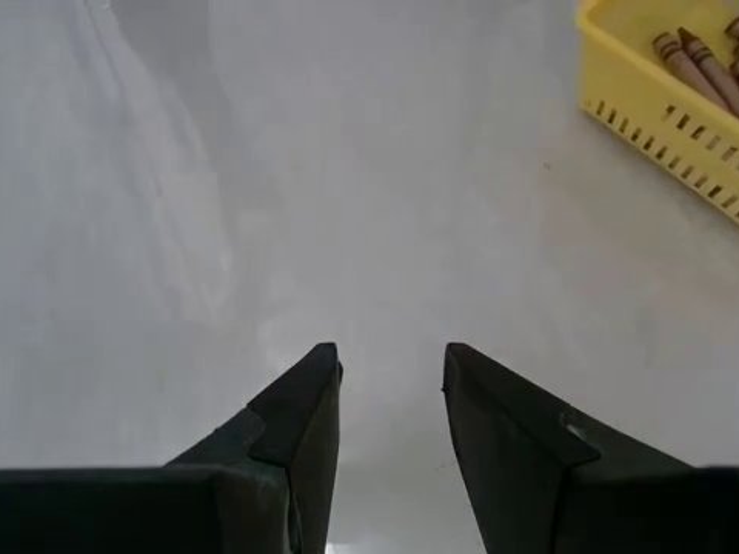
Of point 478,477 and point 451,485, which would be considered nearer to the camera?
point 478,477

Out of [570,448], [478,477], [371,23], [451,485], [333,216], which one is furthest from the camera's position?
[371,23]

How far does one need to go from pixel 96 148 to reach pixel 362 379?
8.31 inches

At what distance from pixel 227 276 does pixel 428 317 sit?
0.103 m

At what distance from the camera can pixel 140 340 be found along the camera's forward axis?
0.241m

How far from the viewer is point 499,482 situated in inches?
3.05

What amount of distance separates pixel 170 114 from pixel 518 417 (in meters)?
0.286

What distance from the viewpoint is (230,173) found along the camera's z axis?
0.272m

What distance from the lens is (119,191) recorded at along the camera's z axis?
27.5 centimetres

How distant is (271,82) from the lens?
293 mm

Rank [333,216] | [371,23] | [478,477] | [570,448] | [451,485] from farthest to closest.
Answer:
[371,23]
[333,216]
[451,485]
[478,477]
[570,448]

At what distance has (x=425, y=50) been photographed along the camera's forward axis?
11.44 inches

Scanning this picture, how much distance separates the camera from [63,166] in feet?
0.938

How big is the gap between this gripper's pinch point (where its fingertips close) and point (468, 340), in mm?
123

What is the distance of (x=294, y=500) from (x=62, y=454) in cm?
21.8

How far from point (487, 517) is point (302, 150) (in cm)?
22.7

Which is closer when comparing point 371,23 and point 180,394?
point 180,394

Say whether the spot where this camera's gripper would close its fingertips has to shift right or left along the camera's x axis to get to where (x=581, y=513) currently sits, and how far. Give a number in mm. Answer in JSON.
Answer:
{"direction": "right", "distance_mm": 19}

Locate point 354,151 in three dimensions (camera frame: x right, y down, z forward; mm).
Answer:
(-8, -68, 269)

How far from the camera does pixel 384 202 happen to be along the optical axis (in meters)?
0.256

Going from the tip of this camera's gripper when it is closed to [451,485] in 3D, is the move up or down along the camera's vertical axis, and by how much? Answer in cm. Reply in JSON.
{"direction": "down", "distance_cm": 6.5}

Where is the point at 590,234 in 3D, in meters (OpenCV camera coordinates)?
(0.103, -0.020, 0.239)

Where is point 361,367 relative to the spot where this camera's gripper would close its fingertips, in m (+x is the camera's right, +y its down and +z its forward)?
(-0.009, 0.021, 0.117)

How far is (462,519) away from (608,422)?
72 mm

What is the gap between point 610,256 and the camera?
235 mm

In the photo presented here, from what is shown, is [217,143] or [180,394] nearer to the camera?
[180,394]

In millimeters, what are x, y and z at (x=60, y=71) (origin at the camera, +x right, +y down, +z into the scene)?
(-203, -135, 315)
